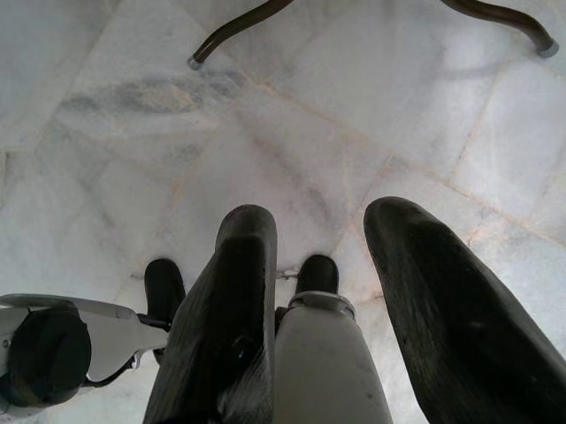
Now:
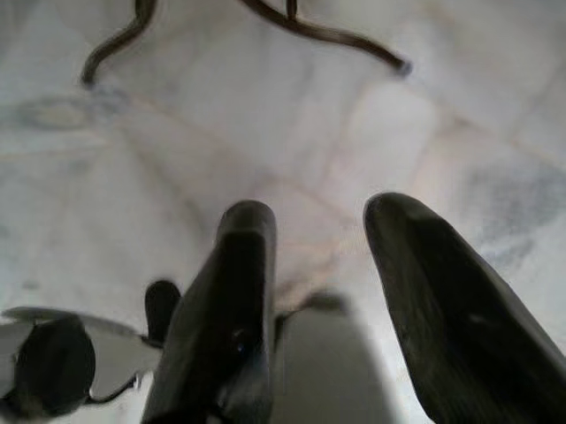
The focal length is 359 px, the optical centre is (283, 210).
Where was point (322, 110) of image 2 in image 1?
[455, 94]
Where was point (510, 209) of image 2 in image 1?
out of view
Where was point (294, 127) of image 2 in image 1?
[424, 112]
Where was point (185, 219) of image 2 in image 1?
[307, 208]
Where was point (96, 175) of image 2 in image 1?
[208, 160]
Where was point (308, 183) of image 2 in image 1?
[440, 171]
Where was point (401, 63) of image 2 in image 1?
[550, 43]
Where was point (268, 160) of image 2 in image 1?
[396, 146]
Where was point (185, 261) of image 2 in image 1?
[308, 251]
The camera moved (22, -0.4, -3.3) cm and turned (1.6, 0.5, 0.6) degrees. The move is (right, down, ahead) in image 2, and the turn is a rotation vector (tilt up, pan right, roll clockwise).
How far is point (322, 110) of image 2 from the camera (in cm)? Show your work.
Match in image 1: (455, 94)
Lens distortion: small
Without the rotation = (455, 94) rotated by (-1.6, -0.5, -0.6) degrees = (449, 104)
Shift in x = 449 - 322 = 127 px
Pixels from centre = 449 - 283 = 166 px
Depth = (focal length * move right - pixels from centre * move ahead) / shift = (359 * 22 - 166 * (-3.3)) / 127 = (7898 - (-547.8)) / 127 = 8445.8 / 127 = 66.5 cm
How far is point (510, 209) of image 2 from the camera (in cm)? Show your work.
Match in image 1: out of view, so can't triangulate
Estimated depth: about 60.5 cm
